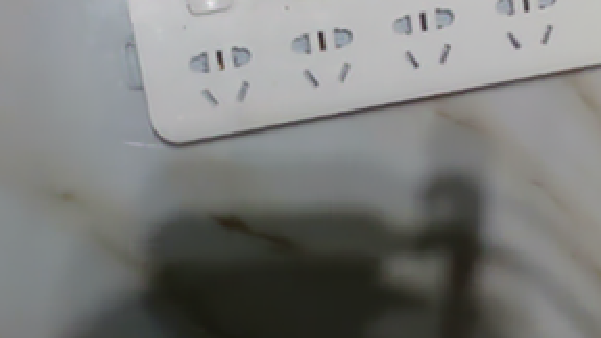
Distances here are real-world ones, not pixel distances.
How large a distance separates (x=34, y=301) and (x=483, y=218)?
20.5cm

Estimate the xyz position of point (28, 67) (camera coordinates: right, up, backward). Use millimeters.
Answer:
(-117, 44, -402)

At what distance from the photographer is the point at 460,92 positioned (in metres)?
0.423

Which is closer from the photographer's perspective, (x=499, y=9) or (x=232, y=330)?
(x=499, y=9)

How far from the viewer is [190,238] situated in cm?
41.8

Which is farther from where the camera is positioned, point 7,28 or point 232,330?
point 232,330

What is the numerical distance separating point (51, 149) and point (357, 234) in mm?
141

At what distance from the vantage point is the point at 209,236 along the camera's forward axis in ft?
1.373

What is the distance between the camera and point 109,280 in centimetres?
41.6

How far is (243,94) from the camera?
386 millimetres

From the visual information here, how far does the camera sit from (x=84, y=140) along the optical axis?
40.8cm

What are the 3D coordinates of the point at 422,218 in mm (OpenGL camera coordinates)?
(55, -22, -429)

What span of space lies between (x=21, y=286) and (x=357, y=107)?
168 millimetres

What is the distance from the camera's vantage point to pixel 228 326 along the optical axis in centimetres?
42.4

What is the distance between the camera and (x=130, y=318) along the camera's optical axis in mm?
419

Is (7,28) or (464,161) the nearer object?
(7,28)

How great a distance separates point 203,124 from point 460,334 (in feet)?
0.513

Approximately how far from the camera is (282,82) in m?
0.387

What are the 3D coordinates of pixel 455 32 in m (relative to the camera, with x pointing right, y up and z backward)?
(0.063, 0.055, -0.391)

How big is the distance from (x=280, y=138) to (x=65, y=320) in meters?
0.126

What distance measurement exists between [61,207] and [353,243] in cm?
13.1
